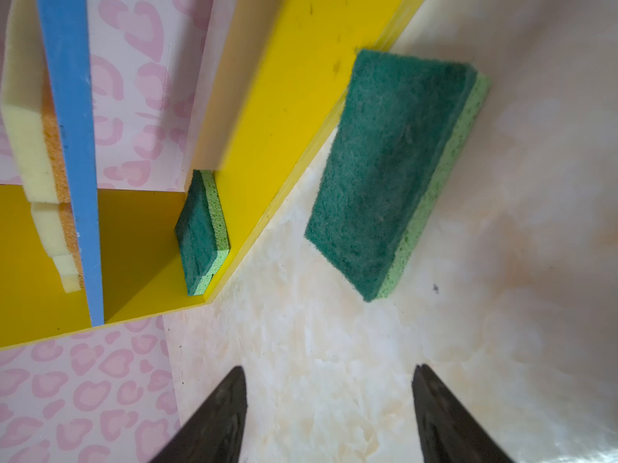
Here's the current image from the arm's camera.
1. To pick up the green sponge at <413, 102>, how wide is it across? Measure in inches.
About 2.7 in across.
